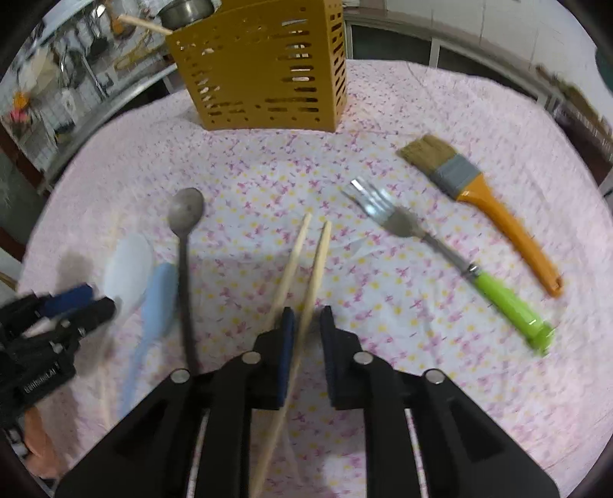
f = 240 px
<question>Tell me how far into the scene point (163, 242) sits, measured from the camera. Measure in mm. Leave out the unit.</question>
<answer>161</answer>
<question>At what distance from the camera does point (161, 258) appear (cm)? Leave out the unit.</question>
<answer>15.5</answer>
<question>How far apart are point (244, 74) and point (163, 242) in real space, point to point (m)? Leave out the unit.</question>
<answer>0.158</answer>
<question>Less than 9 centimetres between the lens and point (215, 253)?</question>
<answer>no</answer>
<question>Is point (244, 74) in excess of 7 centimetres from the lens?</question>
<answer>yes</answer>
